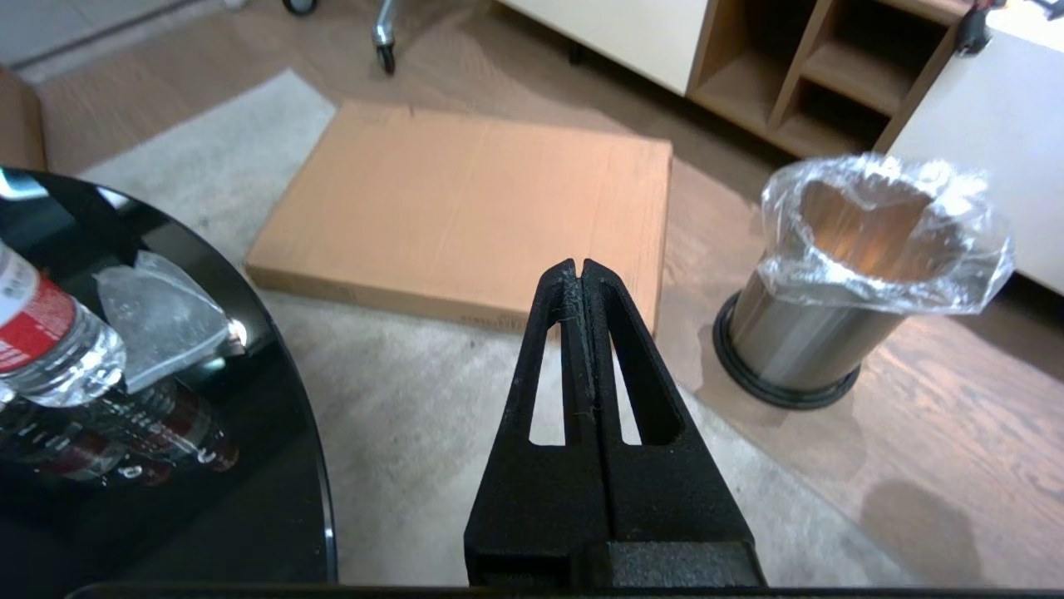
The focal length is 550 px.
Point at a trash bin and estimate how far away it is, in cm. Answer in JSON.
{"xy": [888, 250], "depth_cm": 72.1}
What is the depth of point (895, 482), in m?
0.777
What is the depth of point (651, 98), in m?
1.307
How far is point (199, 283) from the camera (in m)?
0.437
